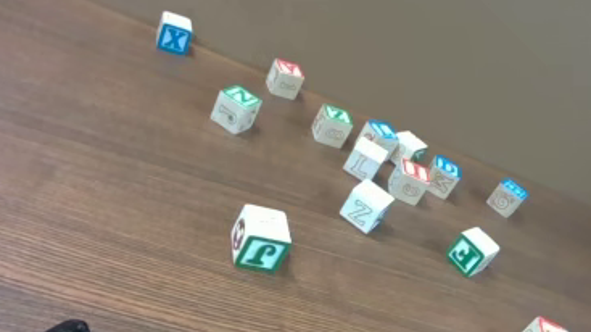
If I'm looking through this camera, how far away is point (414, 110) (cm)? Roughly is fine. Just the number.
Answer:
64
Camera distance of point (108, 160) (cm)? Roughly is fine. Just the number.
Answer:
38
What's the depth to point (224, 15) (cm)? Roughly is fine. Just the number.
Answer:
59
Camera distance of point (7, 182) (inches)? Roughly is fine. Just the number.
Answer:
13
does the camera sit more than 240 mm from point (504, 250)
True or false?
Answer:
true
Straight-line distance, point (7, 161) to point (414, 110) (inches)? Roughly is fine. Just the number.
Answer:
18
